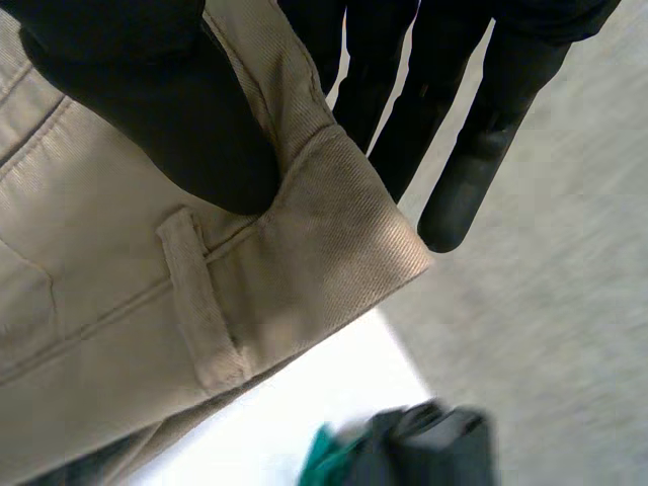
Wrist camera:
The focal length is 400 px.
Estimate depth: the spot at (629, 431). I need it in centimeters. 58.6 centimeters.
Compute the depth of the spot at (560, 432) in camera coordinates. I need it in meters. 0.629 meters.
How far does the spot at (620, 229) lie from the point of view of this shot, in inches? 22.1 inches.
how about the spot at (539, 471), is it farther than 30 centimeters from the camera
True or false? True.
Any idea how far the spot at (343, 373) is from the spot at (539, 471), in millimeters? 393 millimeters.
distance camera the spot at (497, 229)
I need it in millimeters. 637 millimeters.
